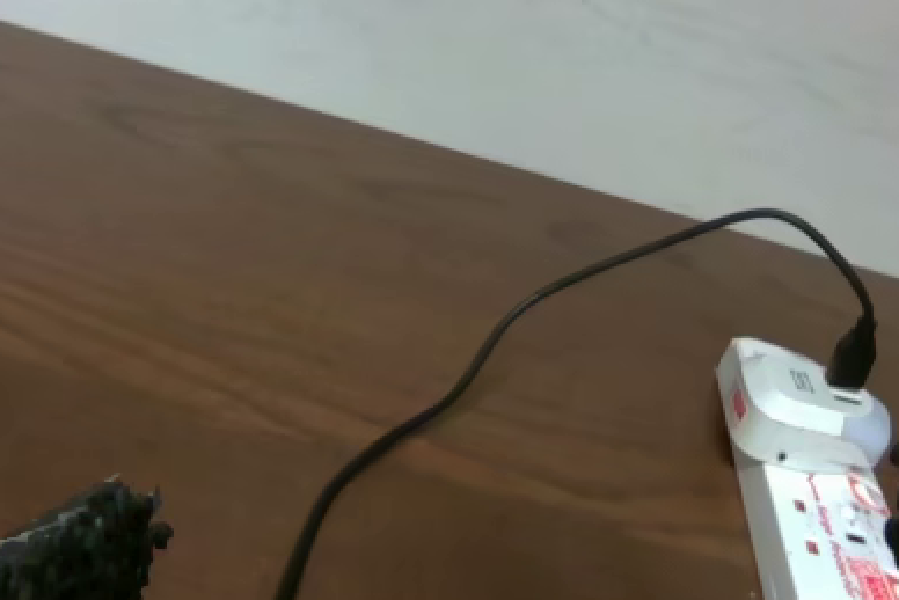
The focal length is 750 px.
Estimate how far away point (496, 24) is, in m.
0.572
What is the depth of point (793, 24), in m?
0.540
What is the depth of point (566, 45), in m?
0.571
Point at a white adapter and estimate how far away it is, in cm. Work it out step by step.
Pixel: (809, 429)
Endpoints: (749, 527), (883, 500)
Size in pixels = √((883 − 749)² + (527 − 500)²) = 137 px
True size ≈ 5.8 cm
Depth = focal length × true size ÷ size in pixels = 750 × 5.8 ÷ 137 = 31.8 cm
